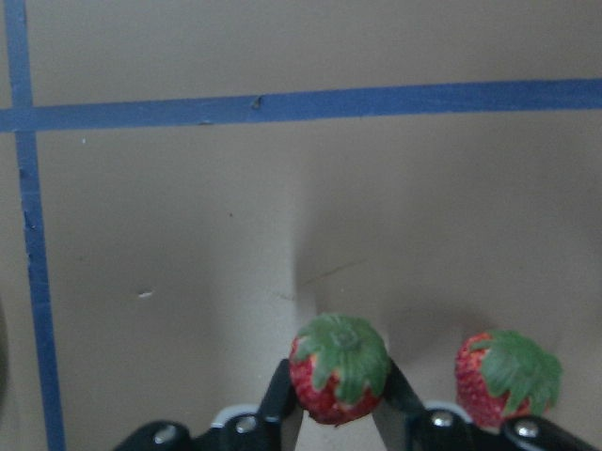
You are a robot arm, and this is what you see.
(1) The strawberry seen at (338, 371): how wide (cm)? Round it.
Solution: 3 centimetres
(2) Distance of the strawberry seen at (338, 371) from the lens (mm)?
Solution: 127 millimetres
